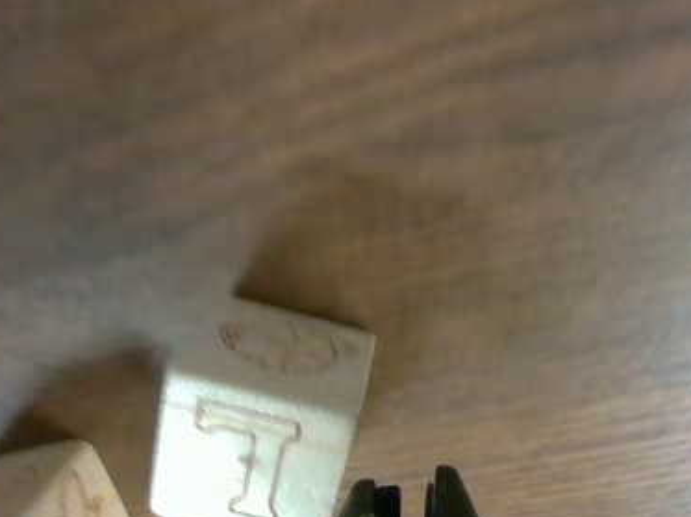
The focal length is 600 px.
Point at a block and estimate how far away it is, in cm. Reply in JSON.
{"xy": [267, 380], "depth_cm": 10.1}
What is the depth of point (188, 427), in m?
0.099
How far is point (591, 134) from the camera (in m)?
0.102
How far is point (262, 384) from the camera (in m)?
0.099
